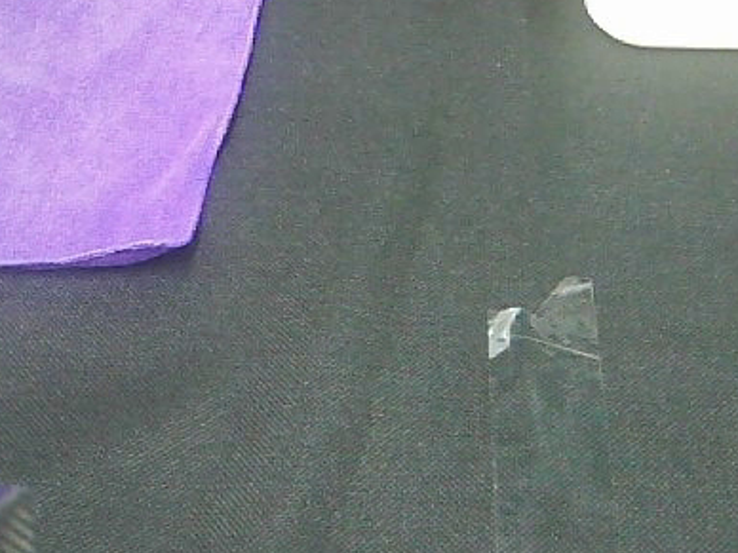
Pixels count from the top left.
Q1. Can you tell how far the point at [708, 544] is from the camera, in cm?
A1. 32.6 cm

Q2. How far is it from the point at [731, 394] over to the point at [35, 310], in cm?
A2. 27.8 cm

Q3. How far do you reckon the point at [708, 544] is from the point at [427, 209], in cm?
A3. 17.6 cm

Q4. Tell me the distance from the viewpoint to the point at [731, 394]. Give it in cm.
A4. 35.8 cm

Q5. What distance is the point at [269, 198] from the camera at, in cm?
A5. 42.2 cm

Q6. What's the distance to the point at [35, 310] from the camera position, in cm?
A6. 39.4 cm

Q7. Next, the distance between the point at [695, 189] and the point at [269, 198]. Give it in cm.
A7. 18.6 cm

